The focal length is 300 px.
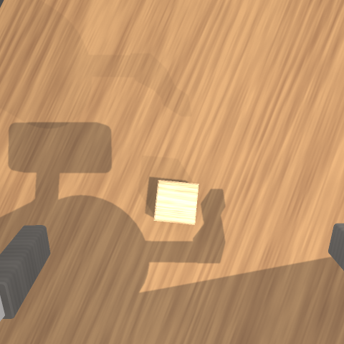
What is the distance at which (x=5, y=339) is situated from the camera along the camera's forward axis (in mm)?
223

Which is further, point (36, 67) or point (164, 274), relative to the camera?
point (36, 67)

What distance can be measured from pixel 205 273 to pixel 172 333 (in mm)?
49

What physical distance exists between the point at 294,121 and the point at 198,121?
0.074 meters

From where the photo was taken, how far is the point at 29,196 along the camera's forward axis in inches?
9.31

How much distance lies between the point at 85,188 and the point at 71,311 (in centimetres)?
9.3

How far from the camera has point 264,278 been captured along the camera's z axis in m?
0.224

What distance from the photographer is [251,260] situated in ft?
0.740

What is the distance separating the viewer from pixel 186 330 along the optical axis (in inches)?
8.68

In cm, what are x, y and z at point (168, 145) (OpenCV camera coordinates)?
(-0.3, -2.1, 23.9)

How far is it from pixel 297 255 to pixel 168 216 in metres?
0.101

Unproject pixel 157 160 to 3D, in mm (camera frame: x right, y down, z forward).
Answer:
(-12, -9, 237)

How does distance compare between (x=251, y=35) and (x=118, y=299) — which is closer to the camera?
(x=118, y=299)

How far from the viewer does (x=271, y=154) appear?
0.235 metres

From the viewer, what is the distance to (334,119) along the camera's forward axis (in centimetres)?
23.8

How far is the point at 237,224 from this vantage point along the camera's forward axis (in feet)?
0.752
